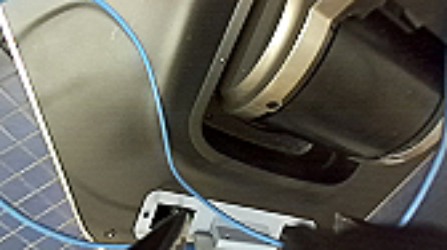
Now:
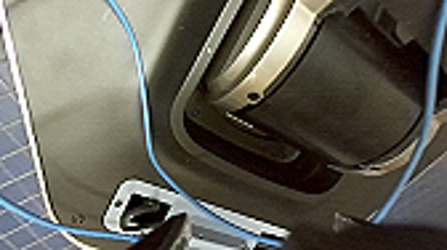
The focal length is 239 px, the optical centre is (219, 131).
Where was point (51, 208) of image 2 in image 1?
[83, 225]
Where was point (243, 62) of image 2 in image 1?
[260, 73]
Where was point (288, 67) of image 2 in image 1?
[307, 74]
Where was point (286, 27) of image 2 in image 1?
[302, 36]
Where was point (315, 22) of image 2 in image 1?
[331, 27]
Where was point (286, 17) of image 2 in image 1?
[302, 26]
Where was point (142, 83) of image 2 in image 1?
[156, 96]
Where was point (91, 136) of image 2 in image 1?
[113, 154]
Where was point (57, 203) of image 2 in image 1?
[88, 221]
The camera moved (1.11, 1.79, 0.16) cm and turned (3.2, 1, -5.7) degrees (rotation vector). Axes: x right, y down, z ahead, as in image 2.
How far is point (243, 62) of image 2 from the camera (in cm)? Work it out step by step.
Match in image 1: (260, 73)
Lens distortion: small
Without the rotation = (260, 73) rotated by (-3.2, -1, 5.7) degrees = (260, 91)
Parallax in y = 91 - 62 = 29 px
Pixels from centre = 91 - 131 = -40 px
Depth = (focal length * move down - pixels from centre * move ahead) / parallax = (239 * 1.79 - (-40) * 0.16) / 29 = (427.81 - (-6.4)) / 29 = 434.21 / 29 = 15.0 cm
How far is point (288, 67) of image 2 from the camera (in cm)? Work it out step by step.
Match in image 1: (307, 74)
Lens distortion: small
Without the rotation = (307, 74) rotated by (-3.2, -1, 5.7) degrees = (306, 97)
Parallax in y = 97 - 67 = 30 px
Pixels from centre = 97 - 131 = -34 px
Depth = (focal length * move down - pixels from centre * move ahead) / parallax = (239 * 1.79 - (-34) * 0.16) / 30 = (427.81 - (-5.44)) / 30 = 433.25 / 30 = 14.4 cm
